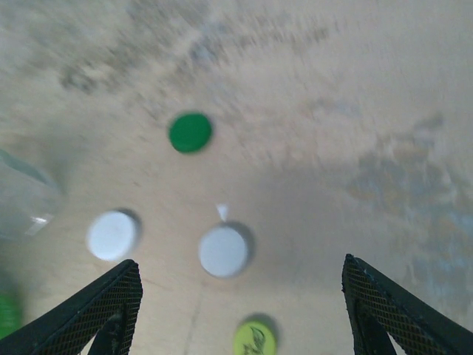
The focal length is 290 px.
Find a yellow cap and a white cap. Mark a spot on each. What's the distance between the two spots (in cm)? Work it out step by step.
Yellow cap: at (255, 339), depth ≈ 19.4 cm
White cap: at (112, 236), depth ≈ 23.2 cm
Gap across the image ≈ 12.8 cm
Depth gap = 23.2 - 19.4 = 3.8 cm
Straight-line distance = √(gap across the image² + depth gap²) = √(12.8² + 3.8²) = 13.4 cm
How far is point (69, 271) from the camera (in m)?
0.235
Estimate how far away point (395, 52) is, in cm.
29.1
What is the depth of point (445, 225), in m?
0.221
